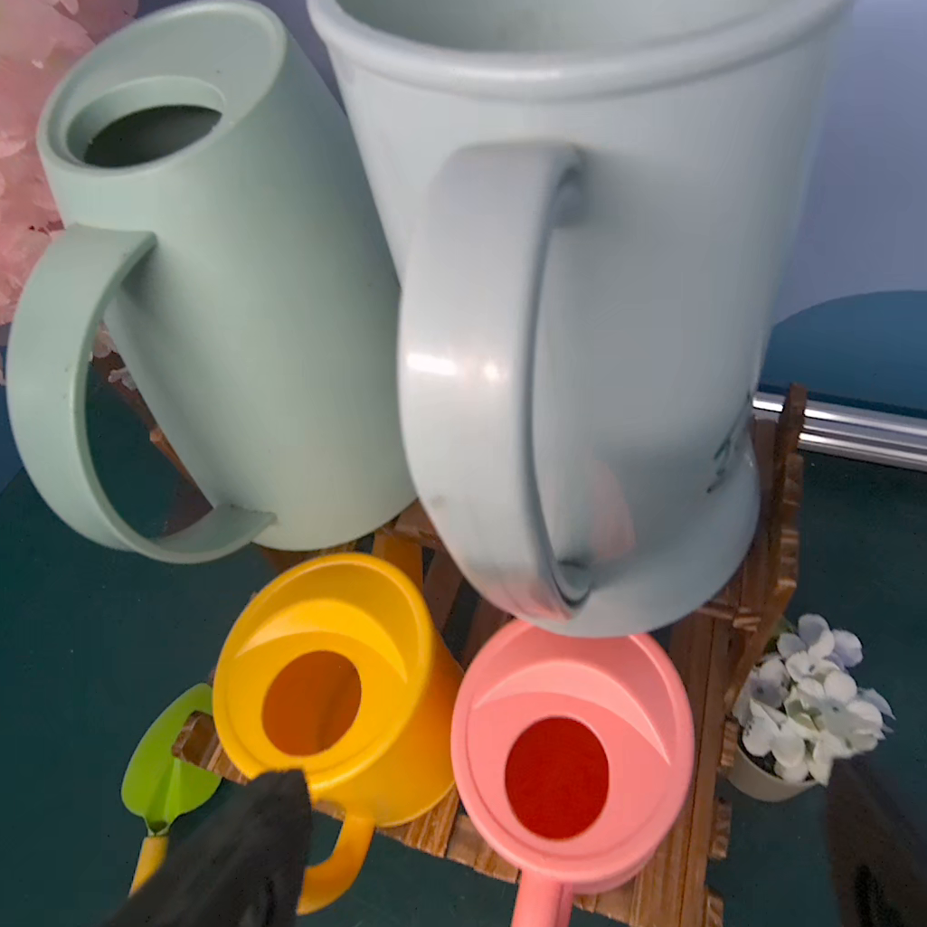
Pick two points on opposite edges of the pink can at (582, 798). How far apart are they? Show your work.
Real span ≈ 8.4 cm
Edge pixels: (475, 825), (692, 771)
Span in the image = √((692 - 475)² + (825 - 771)²) = 224 px
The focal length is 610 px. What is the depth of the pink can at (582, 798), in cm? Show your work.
Distance from the camera = focal length · real span / span in the image = 610 · 8.4 / 224 = 22.9 cm
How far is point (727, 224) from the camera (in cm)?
11.9
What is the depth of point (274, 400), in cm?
22.1
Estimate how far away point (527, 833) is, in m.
0.226
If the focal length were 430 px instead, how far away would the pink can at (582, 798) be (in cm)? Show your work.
Distance from the camera = focal length · real span / span in the image = 430 · 8.4 / 224 = 16.1 cm
